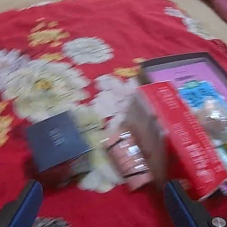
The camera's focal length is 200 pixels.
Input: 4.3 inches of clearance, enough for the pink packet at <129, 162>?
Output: yes
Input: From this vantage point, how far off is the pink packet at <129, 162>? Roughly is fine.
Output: approx. 12 inches
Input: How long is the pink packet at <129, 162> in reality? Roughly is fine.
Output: approx. 4 inches
